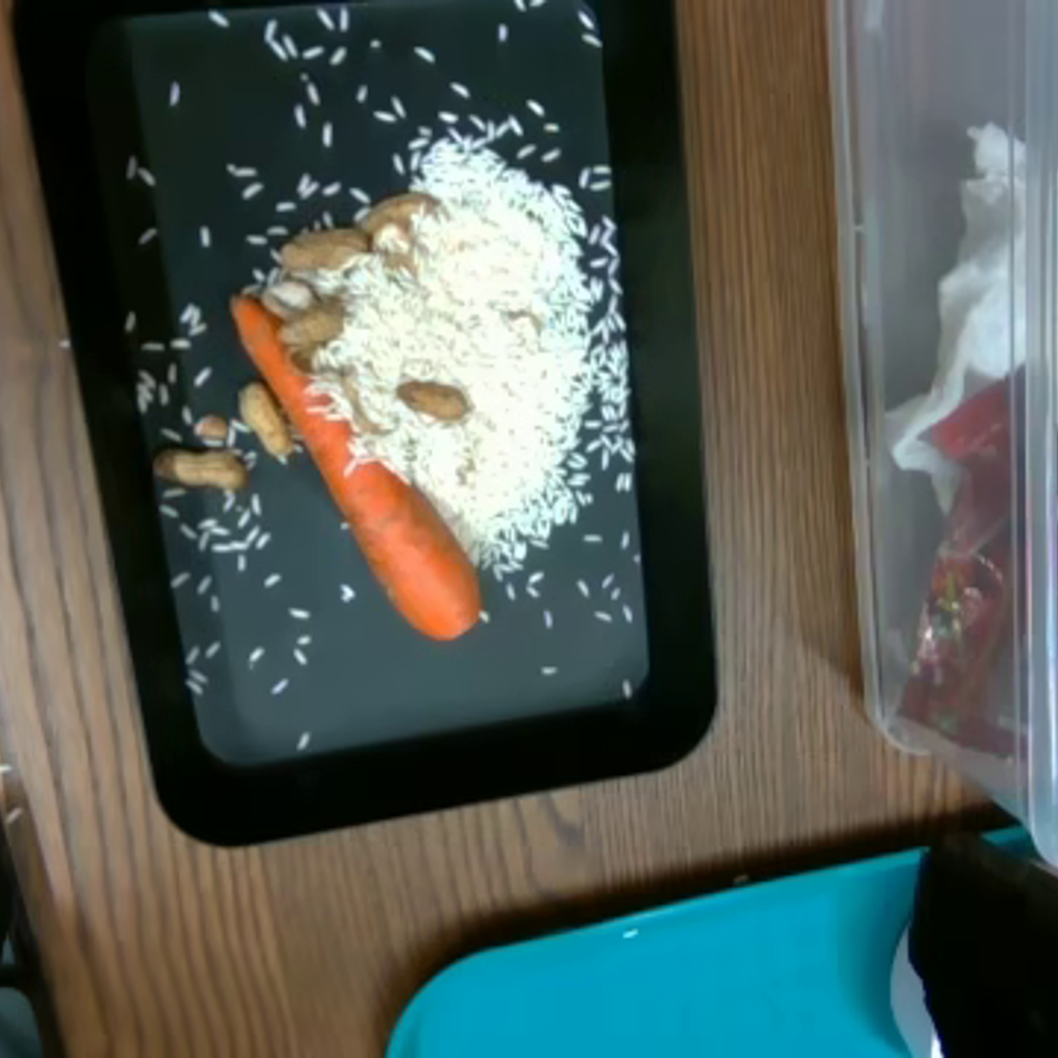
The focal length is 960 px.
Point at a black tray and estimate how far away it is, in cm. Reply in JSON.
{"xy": [568, 700], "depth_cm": 35.6}
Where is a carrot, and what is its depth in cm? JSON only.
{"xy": [418, 562], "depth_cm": 31.2}
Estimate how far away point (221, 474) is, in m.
0.312
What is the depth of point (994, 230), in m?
0.301
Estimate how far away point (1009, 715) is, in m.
0.291
